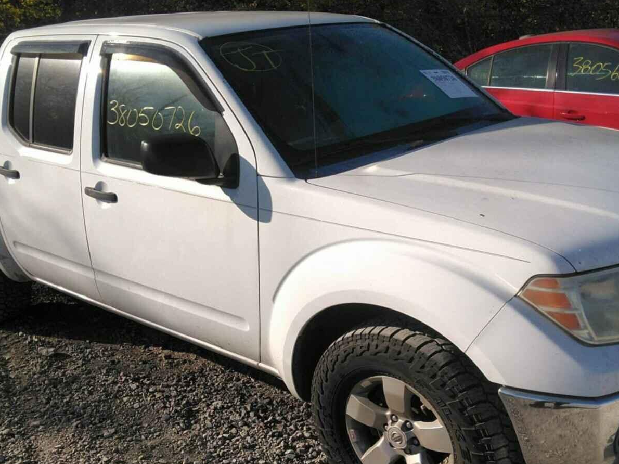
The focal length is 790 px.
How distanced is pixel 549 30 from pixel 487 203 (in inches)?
511

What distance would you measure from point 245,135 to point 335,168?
38 cm

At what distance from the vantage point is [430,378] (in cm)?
248

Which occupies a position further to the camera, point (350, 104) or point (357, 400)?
point (350, 104)

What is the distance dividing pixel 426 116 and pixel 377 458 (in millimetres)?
1584

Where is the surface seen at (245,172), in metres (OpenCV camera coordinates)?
(-0.25, -0.23, 3.05)

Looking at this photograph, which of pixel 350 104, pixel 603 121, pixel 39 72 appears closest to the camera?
pixel 350 104

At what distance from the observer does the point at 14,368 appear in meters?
4.38

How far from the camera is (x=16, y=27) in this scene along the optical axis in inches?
411

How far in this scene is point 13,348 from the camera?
4644 mm

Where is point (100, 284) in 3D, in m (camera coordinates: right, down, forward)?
(-1.03, 0.26, 3.85)

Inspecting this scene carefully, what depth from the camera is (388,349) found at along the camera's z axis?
8.49 feet

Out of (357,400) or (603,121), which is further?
(603,121)

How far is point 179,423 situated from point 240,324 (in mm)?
786

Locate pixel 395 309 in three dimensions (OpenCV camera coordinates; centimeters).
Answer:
(28, 25, 256)

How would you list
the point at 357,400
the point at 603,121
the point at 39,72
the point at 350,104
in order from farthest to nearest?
the point at 603,121
the point at 39,72
the point at 350,104
the point at 357,400

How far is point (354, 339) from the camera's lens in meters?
2.71

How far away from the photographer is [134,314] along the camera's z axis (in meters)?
3.77

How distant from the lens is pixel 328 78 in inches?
137

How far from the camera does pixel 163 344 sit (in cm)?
457

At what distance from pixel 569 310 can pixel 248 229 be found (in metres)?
1.27

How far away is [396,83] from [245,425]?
5.69 ft
